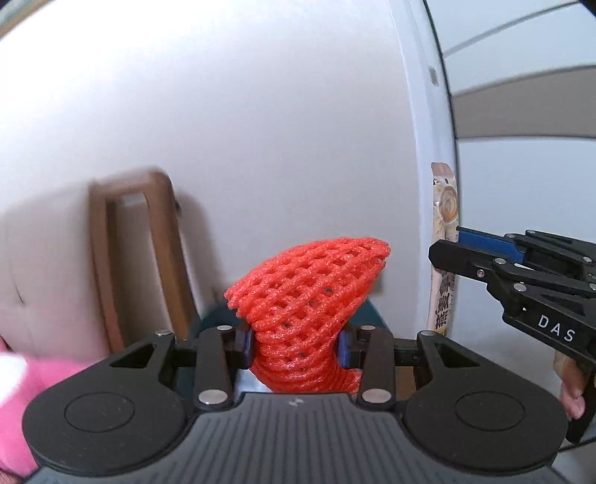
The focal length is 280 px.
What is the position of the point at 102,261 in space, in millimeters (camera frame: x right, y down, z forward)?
(-357, 23, 419)

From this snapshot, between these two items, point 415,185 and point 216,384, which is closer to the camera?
point 216,384

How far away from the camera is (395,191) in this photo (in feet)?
1.900

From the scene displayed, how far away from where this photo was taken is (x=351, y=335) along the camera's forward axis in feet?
0.335

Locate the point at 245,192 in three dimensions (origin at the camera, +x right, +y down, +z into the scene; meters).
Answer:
(-0.103, -0.111, 0.533)

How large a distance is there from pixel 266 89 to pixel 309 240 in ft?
1.067

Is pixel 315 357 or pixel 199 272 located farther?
pixel 199 272

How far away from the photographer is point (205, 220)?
533 mm

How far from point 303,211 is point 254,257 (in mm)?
136

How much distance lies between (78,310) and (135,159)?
32.7 centimetres

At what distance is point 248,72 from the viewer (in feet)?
1.556

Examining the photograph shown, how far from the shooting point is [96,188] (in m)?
0.408

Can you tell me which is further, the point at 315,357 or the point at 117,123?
the point at 117,123

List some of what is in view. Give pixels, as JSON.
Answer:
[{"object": "red foam fruit net", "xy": [308, 293]}]

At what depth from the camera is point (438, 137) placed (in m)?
0.504

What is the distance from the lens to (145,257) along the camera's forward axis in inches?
19.47

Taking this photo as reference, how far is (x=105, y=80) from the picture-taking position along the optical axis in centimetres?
42.2

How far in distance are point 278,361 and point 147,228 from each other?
0.488 m
